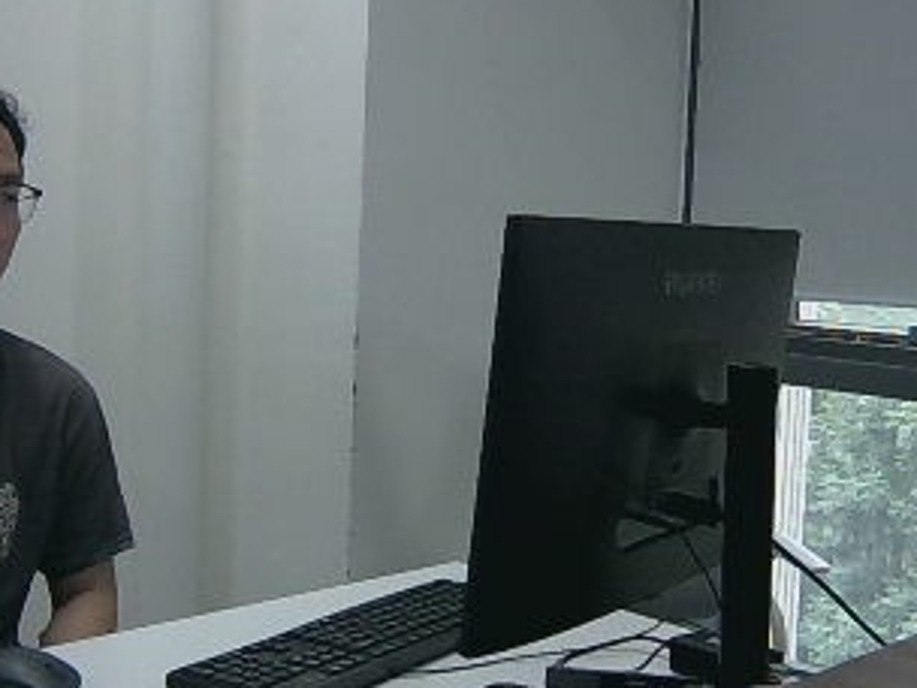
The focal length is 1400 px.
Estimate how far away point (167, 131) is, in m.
2.426
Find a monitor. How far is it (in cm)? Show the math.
Position in the image: (625, 475)
Edges: (617, 609), (646, 224)
Apparent size = √((646 - 617)² + (609 - 224)²) = 386 px
True size ≈ 31.1 cm
Depth = focal length × true size / apparent size = 1400 × 31.1 / 386 = 112.8 cm
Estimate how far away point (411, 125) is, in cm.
233.5
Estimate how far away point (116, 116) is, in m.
2.537
